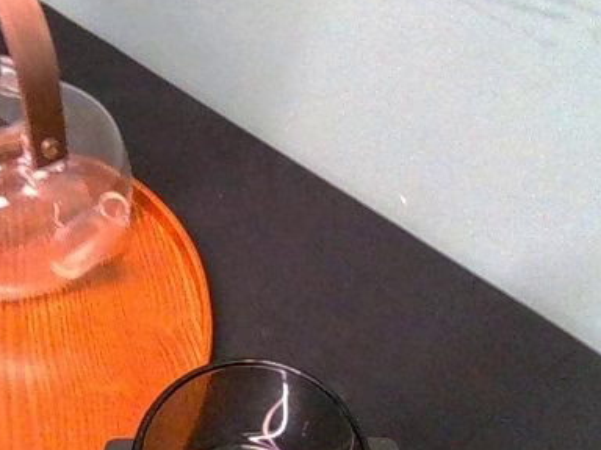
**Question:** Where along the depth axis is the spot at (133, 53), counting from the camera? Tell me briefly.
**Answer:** Looks like 56.3 cm.

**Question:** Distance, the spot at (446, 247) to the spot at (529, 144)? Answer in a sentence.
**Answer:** The distance is about 9.1 cm.

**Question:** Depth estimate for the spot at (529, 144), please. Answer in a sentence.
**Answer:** It's roughly 35.1 cm from the lens.

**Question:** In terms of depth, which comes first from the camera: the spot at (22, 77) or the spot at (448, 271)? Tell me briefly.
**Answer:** The spot at (22, 77), I think.

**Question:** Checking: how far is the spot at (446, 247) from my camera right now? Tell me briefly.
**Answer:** About 41.5 cm from the camera.

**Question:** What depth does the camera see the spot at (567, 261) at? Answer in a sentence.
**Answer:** It's about 36.3 cm away.

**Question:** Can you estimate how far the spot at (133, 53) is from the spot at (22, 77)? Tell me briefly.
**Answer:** About 33.0 cm apart.

